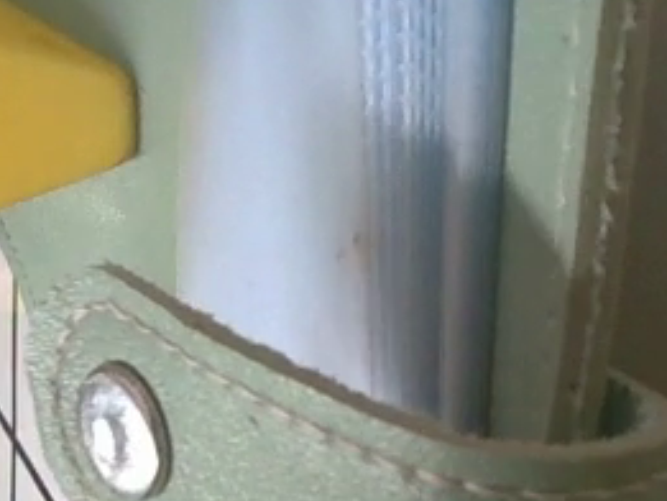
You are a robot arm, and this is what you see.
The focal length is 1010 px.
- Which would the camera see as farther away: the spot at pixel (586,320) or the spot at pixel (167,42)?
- the spot at pixel (167,42)
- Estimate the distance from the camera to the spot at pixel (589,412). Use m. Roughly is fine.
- 0.06 m
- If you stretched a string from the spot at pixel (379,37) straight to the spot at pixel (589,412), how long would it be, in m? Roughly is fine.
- 0.03 m
